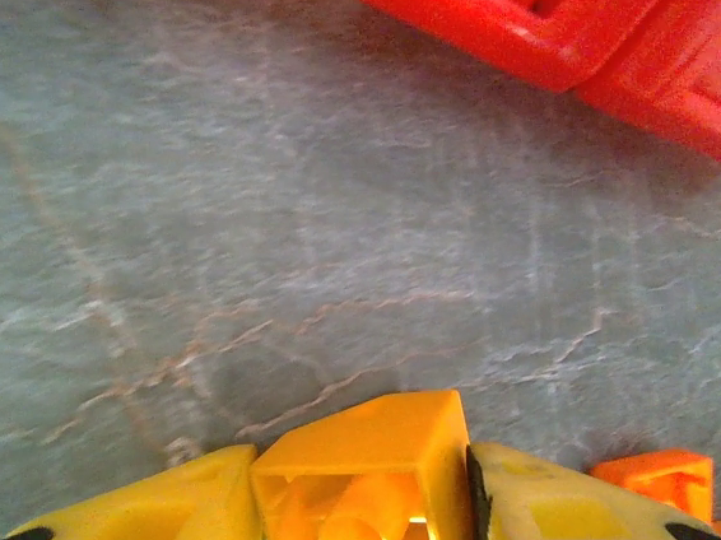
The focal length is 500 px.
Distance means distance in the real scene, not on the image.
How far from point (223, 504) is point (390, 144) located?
0.244 ft

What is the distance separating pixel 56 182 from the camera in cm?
8.1

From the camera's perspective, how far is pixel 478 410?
0.376ft

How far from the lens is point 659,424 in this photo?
140 millimetres

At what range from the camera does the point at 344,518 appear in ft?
0.246

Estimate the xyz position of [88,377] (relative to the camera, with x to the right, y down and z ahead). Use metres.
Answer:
(-0.045, 0.018, 0.083)

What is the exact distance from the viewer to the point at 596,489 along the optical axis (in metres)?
0.070

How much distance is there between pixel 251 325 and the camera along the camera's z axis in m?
0.094

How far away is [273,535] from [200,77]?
80 mm

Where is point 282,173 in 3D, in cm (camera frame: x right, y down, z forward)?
(-1.5, -1.8, 9.6)

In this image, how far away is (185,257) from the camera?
8.9 centimetres

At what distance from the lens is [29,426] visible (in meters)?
0.079

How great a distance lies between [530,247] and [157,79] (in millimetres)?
88

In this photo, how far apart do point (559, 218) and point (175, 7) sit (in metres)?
0.096

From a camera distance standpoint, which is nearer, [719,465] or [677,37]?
[677,37]

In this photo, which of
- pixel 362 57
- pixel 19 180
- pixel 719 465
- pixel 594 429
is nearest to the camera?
pixel 19 180

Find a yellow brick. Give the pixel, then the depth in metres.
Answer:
[370, 462], 0.074 metres

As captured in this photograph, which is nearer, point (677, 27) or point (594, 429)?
point (677, 27)
